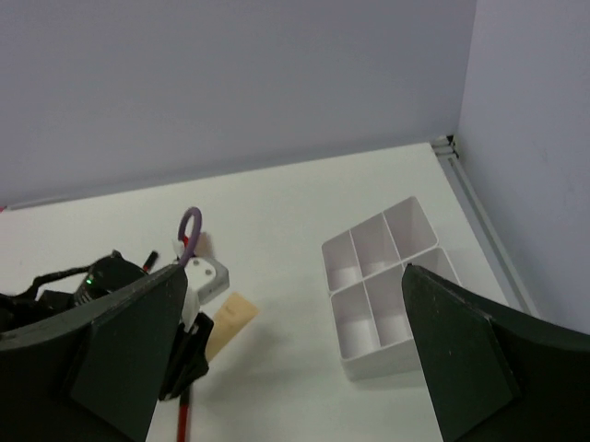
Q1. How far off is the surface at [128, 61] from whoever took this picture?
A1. 26.9 inches

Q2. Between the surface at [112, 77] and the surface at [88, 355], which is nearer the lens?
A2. the surface at [88, 355]

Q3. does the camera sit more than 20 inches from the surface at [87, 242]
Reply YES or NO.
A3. YES

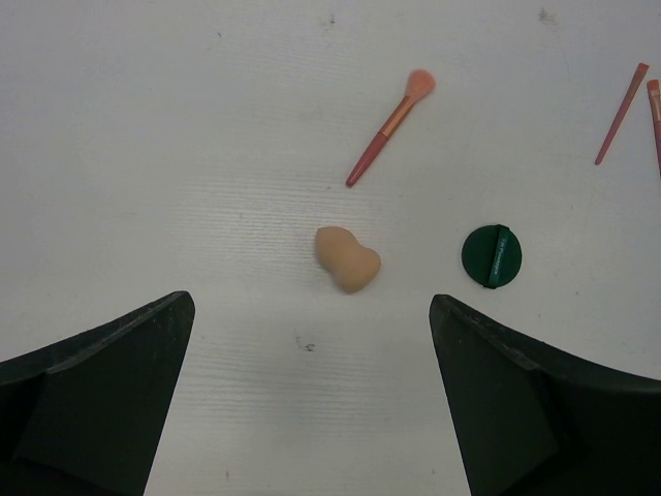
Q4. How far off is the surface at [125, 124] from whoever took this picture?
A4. 12.7 inches

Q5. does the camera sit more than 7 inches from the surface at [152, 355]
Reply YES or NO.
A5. NO

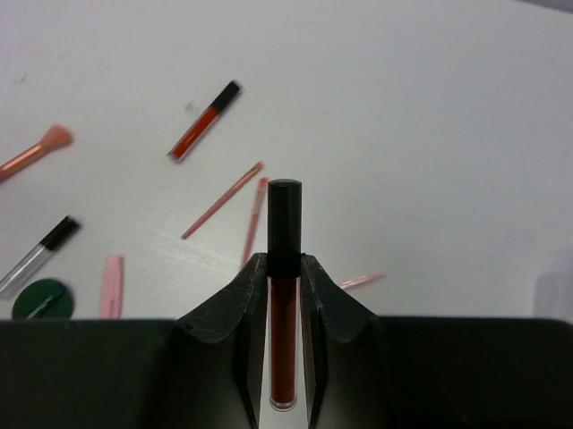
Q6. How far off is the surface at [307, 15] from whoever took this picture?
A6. 15.7 inches

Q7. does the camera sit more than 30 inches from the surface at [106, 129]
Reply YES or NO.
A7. NO

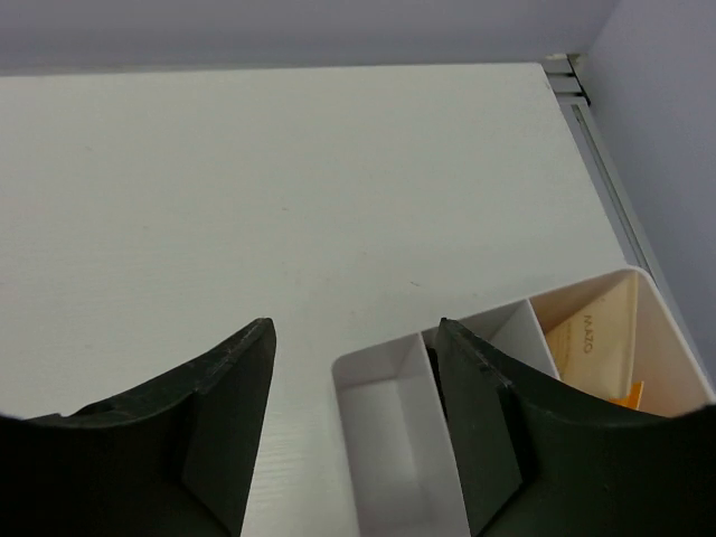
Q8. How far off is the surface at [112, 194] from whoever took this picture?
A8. 13.9 inches

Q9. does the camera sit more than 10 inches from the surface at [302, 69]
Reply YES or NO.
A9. YES

